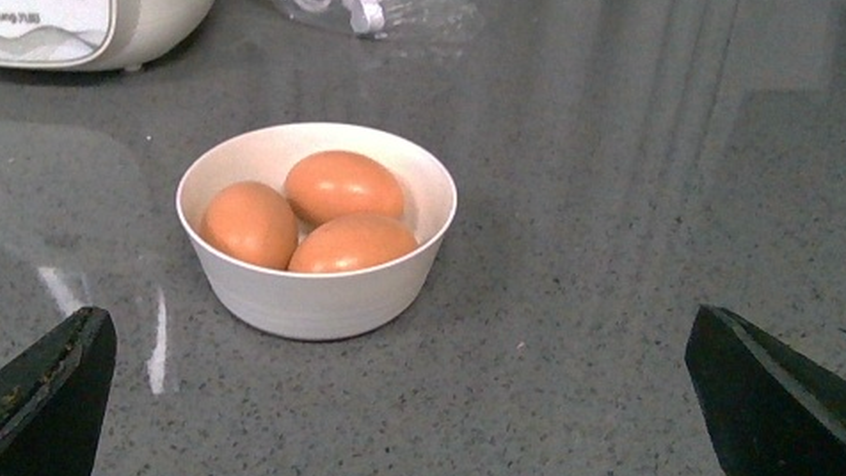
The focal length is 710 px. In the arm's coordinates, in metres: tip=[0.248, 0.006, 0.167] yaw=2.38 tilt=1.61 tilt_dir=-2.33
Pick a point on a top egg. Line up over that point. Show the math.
Top egg: at (331, 185)
Where the gripper would land: below the picture
Offset right in the picture ≈ -0.010 m
Offset up in the picture ≈ 0.206 m
Picture right, in the arm's axes = (cos(yaw), sin(yaw)) = (cos(2.38), sin(2.38)) = (-0.724, 0.690)
Picture up, in the arm's axes = (-sin(yaw), cos(yaw)) = (-0.690, -0.724)
Move = offset right * picture right + offset up * picture up = -0.010 * (-0.724, 0.690) + 0.206 * (-0.690, -0.724) = (-0.135, -0.156) m
Target = tip + move = (0.248, 0.006) + (-0.135, -0.156) = (0.113, -0.150) m
Length of the move = sqrt((-0.135)^2 + (-0.156)^2) = 0.206 m
Lined up already (within 0.02 m)? 0.206 >= 0.02, so no
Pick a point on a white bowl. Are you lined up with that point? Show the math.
White bowl: at (299, 306)
Where the gripper would land: below the picture
Offset right in the picture ≈ -0.022 m
Offset up in the picture ≈ 0.135 m
Picture right, in the arm's axes = (cos(yaw), sin(yaw)) = (cos(2.38), sin(2.38)) = (-0.724, 0.690)
Picture up, in the arm's axes = (-sin(yaw), cos(yaw)) = (-0.690, -0.724)
Move = offset right * picture right + offset up * picture up = -0.022 * (-0.724, 0.690) + 0.135 * (-0.690, -0.724) = (-0.077, -0.113) m
Target = tip + move = (0.248, 0.006) + (-0.077, -0.113) = (0.171, -0.107) m
Length of the move = sqrt((-0.077)^2 + (-0.113)^2) = 0.137 m
Lined up (within 0.02 m)? 0.137 >= 0.02, so no
